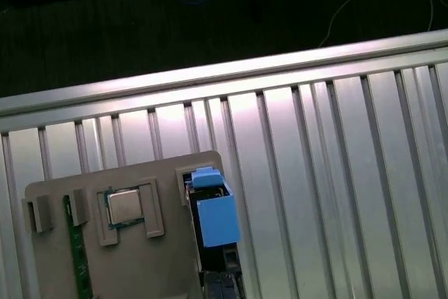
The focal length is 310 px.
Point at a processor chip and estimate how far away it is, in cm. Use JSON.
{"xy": [123, 206], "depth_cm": 30.4}
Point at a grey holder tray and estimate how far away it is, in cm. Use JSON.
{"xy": [145, 274], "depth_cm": 31.1}
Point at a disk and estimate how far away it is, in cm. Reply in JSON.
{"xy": [215, 220], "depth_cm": 16.8}
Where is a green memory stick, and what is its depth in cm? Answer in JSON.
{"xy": [78, 255], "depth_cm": 29.4}
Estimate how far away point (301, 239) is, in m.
0.325
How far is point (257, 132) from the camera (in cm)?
33.0
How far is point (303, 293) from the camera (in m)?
0.323
